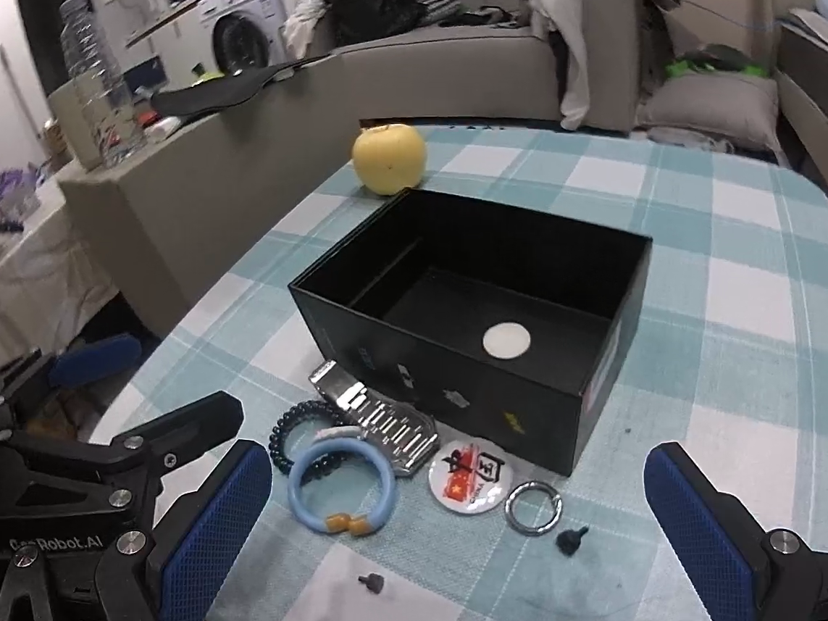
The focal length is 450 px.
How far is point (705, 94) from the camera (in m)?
1.139
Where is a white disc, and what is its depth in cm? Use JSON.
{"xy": [507, 340], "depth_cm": 28.1}
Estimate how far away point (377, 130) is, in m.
0.414
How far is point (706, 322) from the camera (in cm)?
27.1
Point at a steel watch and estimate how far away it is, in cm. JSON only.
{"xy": [386, 419], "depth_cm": 23.6}
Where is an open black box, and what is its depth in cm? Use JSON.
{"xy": [477, 314], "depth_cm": 30.5}
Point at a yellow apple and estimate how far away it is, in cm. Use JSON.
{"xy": [390, 158], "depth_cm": 40.4}
